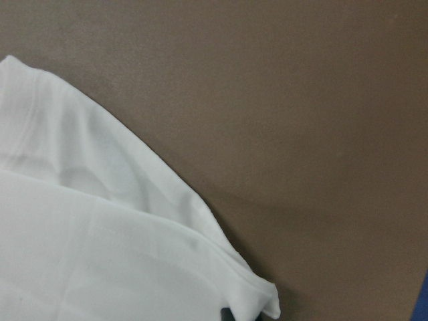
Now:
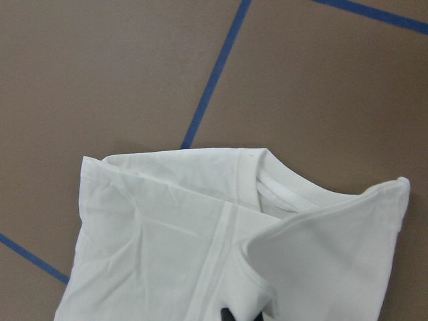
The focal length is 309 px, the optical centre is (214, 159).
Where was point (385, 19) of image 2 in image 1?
out of view
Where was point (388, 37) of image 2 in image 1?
out of view
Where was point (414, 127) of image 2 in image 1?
out of view
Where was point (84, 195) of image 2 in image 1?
out of view
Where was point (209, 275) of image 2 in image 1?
out of view
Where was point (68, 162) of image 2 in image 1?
out of view
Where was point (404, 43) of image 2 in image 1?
out of view
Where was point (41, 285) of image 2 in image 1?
out of view
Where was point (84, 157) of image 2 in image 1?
out of view
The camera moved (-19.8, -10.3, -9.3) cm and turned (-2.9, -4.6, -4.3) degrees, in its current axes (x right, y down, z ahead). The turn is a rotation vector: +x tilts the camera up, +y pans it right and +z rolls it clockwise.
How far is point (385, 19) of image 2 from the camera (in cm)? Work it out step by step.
Match in image 1: out of view, so can't triangulate
Estimated depth ≈ 28.7 cm
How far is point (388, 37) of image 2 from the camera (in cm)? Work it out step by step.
Match in image 1: out of view, so can't triangulate
Estimated depth ≈ 28.5 cm
